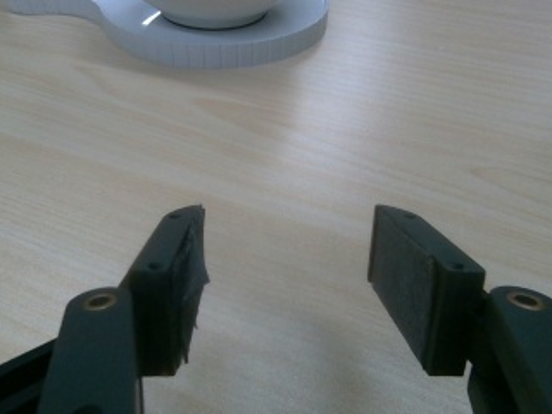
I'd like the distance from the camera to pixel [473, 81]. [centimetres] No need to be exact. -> 23cm
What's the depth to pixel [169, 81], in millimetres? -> 218mm
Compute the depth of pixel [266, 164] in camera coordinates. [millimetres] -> 174mm
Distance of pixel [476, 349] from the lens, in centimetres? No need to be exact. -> 7cm
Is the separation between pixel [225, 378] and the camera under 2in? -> no
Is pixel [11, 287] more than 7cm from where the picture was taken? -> yes
